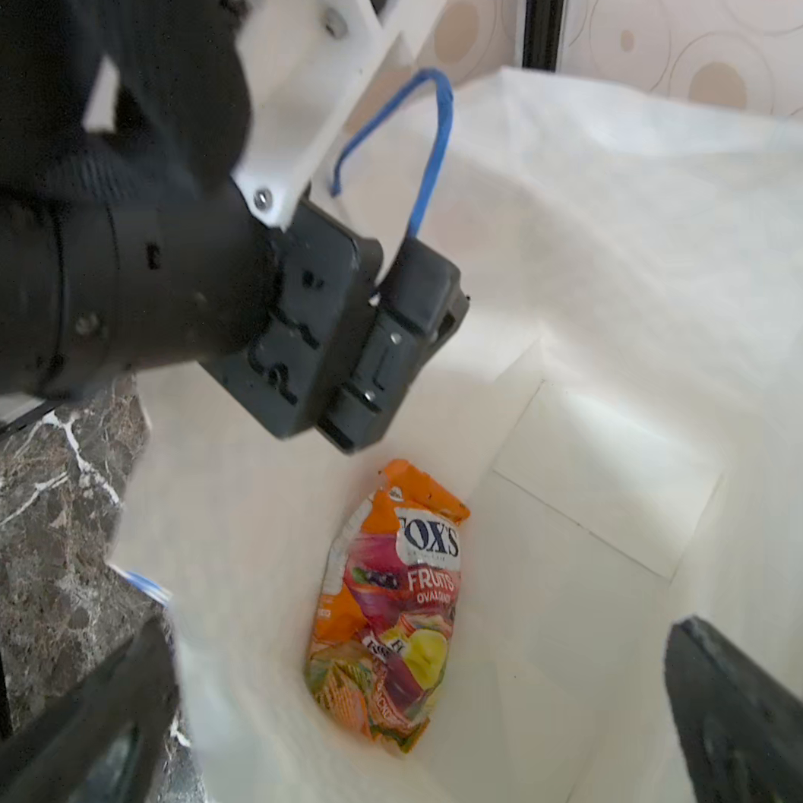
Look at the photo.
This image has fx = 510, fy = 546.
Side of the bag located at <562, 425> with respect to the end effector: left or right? Right, judging by the image.
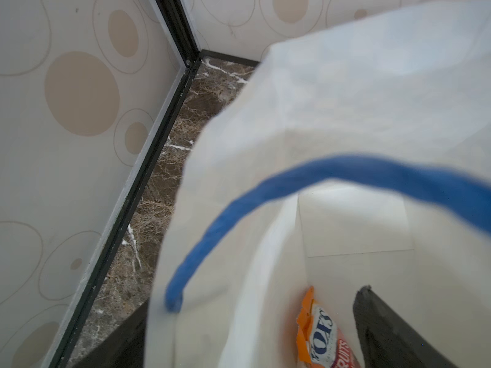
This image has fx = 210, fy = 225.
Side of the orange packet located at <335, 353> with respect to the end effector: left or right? Right, judging by the image.
